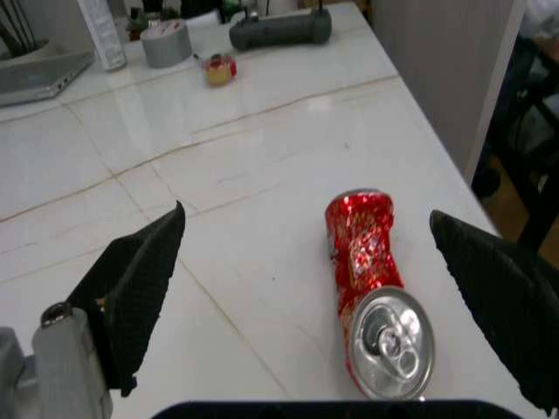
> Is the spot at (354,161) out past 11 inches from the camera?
Yes.
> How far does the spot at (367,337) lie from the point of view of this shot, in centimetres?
It's about 18.5 centimetres away.
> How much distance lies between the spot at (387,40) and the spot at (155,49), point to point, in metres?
About 0.858 metres.
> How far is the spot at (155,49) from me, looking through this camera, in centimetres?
Close to 62.1 centimetres.
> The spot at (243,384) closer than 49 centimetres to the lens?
Yes.
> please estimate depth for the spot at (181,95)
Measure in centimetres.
Estimated at 53.5 centimetres.
